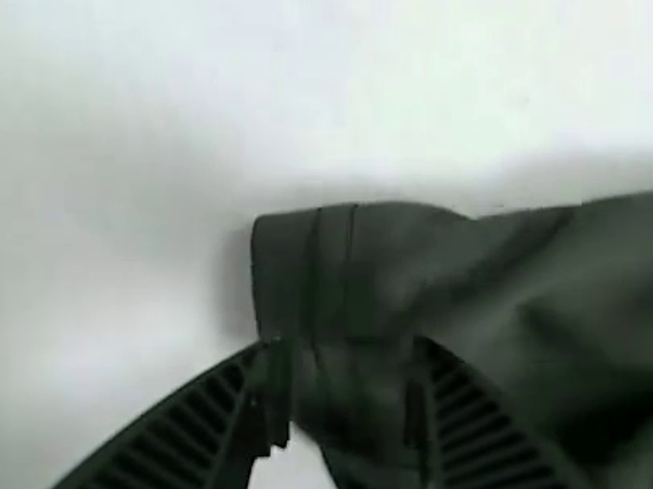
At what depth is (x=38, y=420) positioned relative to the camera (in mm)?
172

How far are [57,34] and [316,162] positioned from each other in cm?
5.8

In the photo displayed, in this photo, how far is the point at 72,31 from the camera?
0.146 meters

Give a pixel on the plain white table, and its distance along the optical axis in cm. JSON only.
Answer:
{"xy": [49, 67], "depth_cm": 14.8}

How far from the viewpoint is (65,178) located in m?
0.154

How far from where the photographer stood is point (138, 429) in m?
0.102

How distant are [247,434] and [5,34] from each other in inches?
3.65

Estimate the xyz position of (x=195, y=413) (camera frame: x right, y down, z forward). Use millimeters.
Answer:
(-19, 25, 109)

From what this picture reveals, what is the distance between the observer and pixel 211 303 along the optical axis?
165 mm

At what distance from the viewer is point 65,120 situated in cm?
15.1

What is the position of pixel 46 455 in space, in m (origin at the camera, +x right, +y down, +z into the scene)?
(-0.067, 0.051, 0.175)

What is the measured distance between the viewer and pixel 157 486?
0.308ft

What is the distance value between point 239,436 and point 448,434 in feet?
0.101

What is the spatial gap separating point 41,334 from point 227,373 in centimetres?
6.6

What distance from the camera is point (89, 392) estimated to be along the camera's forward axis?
6.69 inches
